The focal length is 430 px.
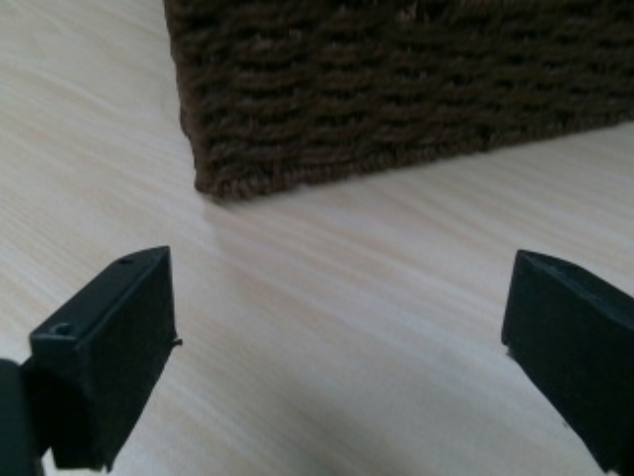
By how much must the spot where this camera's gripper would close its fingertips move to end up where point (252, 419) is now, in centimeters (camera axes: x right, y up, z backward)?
(-2.4, -4.9, -2.3)

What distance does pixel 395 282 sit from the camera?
0.543ft

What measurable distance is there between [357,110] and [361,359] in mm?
91

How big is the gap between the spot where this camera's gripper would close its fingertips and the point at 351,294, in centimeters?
5.2

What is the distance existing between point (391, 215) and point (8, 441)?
15.5 cm

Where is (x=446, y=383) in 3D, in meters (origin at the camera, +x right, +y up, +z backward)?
(0.043, -0.049, -0.146)

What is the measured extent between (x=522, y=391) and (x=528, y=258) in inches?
2.97

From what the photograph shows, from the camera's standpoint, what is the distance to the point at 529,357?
0.299 ft

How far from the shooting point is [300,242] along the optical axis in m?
0.173

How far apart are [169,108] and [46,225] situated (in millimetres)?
83

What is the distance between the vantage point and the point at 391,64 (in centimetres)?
15.1

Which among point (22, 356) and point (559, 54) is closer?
point (22, 356)

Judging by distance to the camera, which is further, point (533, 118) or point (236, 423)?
point (533, 118)

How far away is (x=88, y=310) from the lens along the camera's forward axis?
67 millimetres

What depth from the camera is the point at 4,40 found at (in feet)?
0.785

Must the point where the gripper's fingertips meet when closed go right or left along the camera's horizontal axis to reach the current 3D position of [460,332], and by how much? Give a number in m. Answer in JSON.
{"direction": "right", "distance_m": 0.048}

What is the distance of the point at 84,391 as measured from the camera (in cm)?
6.2

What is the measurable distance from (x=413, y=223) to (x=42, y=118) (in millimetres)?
186

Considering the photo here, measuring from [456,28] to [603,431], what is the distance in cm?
12.8

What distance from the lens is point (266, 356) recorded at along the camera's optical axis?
14.7cm

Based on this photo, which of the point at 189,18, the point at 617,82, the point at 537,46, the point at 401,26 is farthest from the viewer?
the point at 617,82

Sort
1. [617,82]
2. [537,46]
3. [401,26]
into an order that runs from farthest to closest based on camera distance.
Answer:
[617,82]
[537,46]
[401,26]

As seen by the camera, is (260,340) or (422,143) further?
(422,143)

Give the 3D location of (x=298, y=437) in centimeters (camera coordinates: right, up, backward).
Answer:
(-0.6, -6.2, -13.3)

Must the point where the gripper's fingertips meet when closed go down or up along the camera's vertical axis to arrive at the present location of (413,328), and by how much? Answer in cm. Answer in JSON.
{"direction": "down", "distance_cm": 2.4}

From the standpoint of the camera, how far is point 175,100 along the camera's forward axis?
21.7cm

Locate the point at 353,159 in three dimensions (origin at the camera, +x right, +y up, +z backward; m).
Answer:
(0.015, 0.033, -0.182)
